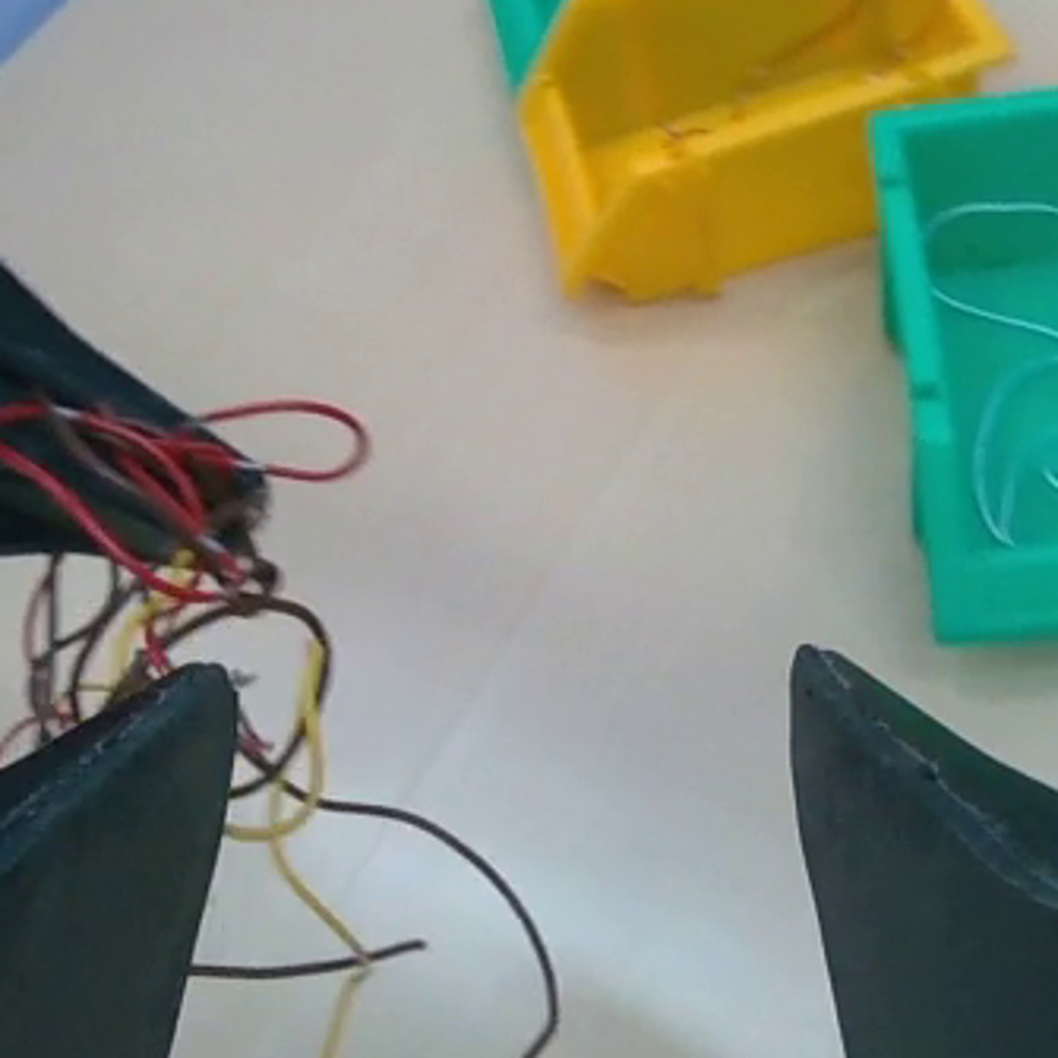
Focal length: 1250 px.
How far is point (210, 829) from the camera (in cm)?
13.7
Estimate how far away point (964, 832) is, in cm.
9.0
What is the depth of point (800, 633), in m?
0.42
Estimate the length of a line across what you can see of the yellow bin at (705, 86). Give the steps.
Actual size ~ 18.4 cm
Edge pixels: (537, 173), (992, 21)
Size in the image = sqrt((992 - 537)**2 + (173 - 21)**2) = 480 px
